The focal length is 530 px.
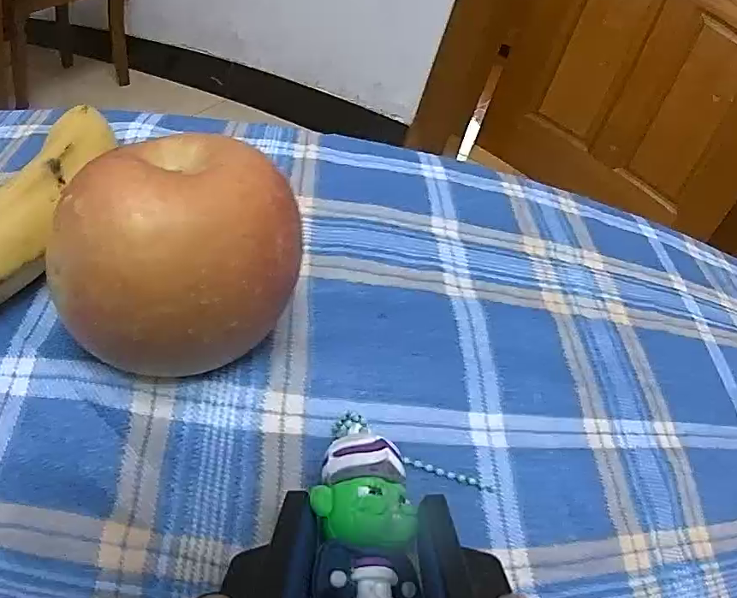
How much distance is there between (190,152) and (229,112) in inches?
57.80

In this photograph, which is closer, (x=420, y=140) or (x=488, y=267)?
(x=488, y=267)

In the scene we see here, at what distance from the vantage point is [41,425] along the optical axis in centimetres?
12.2

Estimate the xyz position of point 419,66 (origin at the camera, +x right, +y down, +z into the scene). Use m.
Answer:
(0.123, -0.588, 1.229)

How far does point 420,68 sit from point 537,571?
4.215 ft

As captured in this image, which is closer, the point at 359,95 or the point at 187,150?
the point at 187,150

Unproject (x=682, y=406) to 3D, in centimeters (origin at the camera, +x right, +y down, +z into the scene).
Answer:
(13.6, 4.2, 19.6)

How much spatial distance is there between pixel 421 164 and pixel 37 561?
245 millimetres

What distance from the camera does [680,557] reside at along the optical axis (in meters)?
0.14

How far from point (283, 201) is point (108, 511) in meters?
0.09

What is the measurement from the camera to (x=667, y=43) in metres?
1.13

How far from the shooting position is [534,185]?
0.969 ft

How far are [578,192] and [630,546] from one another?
1.51m

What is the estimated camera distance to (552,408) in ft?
0.57

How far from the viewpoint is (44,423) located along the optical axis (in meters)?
0.12

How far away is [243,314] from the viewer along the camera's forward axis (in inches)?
5.09

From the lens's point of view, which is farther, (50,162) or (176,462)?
(50,162)

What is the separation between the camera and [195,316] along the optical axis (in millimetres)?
120

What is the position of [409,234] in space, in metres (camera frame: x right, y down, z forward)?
(0.018, -0.028, 0.226)

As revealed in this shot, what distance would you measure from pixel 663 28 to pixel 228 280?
1.49m

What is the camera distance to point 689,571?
0.447 ft

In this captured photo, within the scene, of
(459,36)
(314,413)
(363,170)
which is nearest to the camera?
(314,413)

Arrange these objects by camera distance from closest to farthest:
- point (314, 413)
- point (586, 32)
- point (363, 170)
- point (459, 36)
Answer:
point (314, 413) → point (363, 170) → point (459, 36) → point (586, 32)
